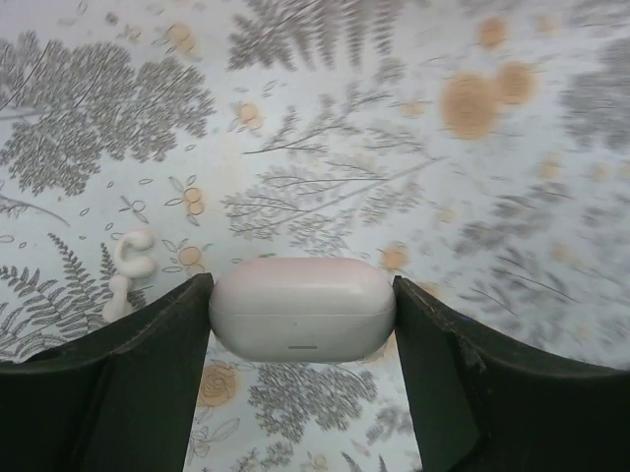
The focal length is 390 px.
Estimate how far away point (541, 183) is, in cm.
28.4
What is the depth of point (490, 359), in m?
0.073
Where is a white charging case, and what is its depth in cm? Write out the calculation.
Pixel: (279, 309)
Edge pixels: (210, 310), (395, 310)
Size in pixels = 395 - 210 = 185 px
Real size ≈ 6.3 cm
Depth = focal length * real size / size in pixels = 390 * 6.3 / 185 = 13.3 cm
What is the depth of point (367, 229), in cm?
25.7
